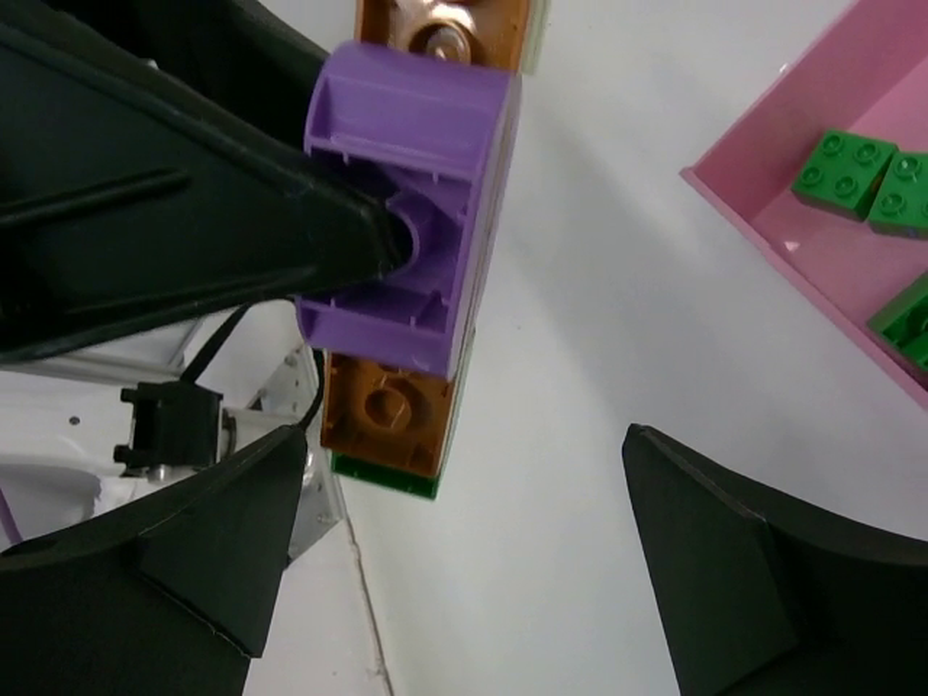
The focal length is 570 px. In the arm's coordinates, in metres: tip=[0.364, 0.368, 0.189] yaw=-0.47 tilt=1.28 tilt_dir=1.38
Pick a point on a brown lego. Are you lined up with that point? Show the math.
Brown lego: pixel (482, 32)
Where the gripper would land, going straight down: (463, 438)
Error right in the image ≈ 0.047 m
Error up in the image ≈ 0.066 m
Image right, in the arm's axes = (cos(yaw), sin(yaw)) = (cos(-0.47), sin(-0.47)) = (0.892, -0.453)
Image up, in the arm's axes = (-sin(yaw), cos(yaw)) = (0.453, 0.892)
Move = error right * image right + error up * image up = 0.047 * (0.892, -0.453) + 0.066 * (0.453, 0.892) = (0.072, 0.038) m
Target = tip + move = (0.364, 0.368) + (0.072, 0.038) = (0.436, 0.406) m
Length of the move = sqrt(0.072^2 + 0.038^2) = 0.081 m
Lined up (within 0.02 m)? 0.081 >= 0.02, so no
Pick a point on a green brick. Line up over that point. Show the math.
Green brick: pixel (838, 180)
Where the gripper would land, going straight down: (463, 438)
Error right in the image ≈ 0.076 m
Error up in the image ≈ 0.131 m
Image right, in the arm's axes = (cos(yaw), sin(yaw)) = (cos(-0.47), sin(-0.47)) = (0.892, -0.453)
Image up, in the arm's axes = (-sin(yaw), cos(yaw)) = (0.453, 0.892)
Move = error right * image right + error up * image up = 0.076 * (0.892, -0.453) + 0.131 * (0.453, 0.892) = (0.127, 0.082) m
Target = tip + move = (0.364, 0.368) + (0.127, 0.082) = (0.491, 0.450) m
Length of the move = sqrt(0.127^2 + 0.082^2) = 0.151 m
Already lined up (within 0.02 m)? 0.151 >= 0.02, so no
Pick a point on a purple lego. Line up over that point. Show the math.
Purple lego: pixel (429, 119)
Where the gripper would land, going straight down: (463, 438)
Error right in the image ≈ 0.043 m, after correcting for the viewing angle (in raw pixels, the point is left of the landing spot)
Error up in the image ≈ 0.042 m
Image right, in the arm's axes = (cos(yaw), sin(yaw)) = (cos(-0.47), sin(-0.47)) = (0.892, -0.453)
Image up, in the arm's axes = (-sin(yaw), cos(yaw)) = (0.453, 0.892)
Move = error right * image right + error up * image up = 0.043 * (0.892, -0.453) + 0.042 * (0.453, 0.892) = (0.057, 0.018) m
Target = tip + move = (0.364, 0.368) + (0.057, 0.018) = (0.421, 0.386) m
Length of the move = sqrt(0.057^2 + 0.018^2) = 0.060 m
Already lined up (within 0.02 m)? 0.060 >= 0.02, so no
